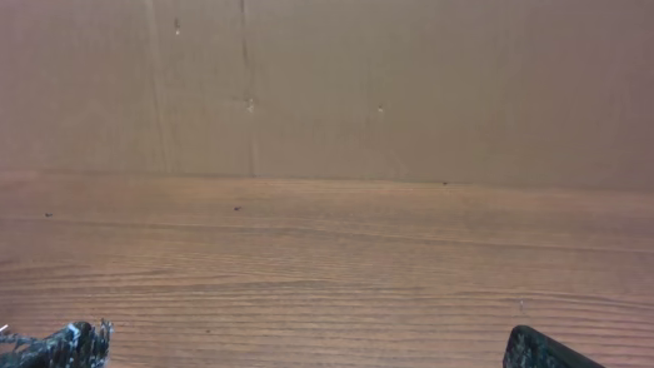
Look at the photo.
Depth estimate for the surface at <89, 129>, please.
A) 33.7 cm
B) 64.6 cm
B
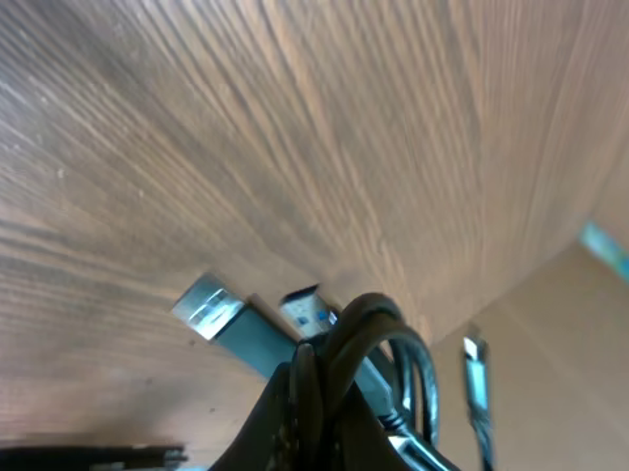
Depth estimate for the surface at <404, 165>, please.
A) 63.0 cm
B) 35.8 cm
B
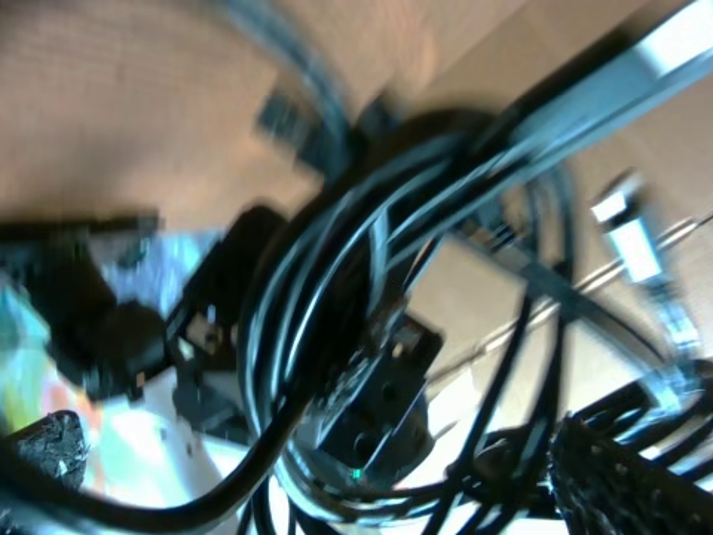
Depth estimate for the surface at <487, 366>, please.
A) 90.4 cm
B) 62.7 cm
A
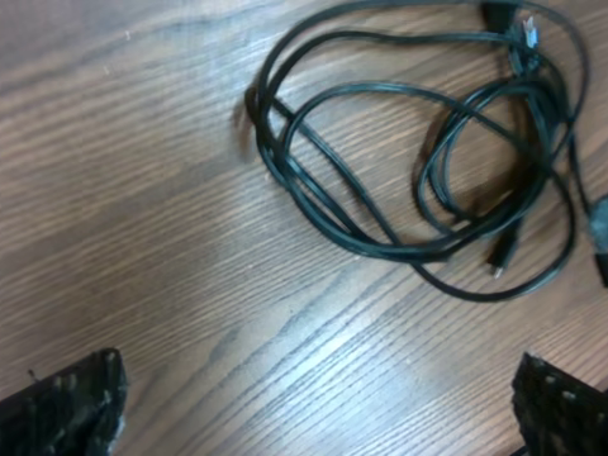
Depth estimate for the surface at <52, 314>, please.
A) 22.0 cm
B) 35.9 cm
A
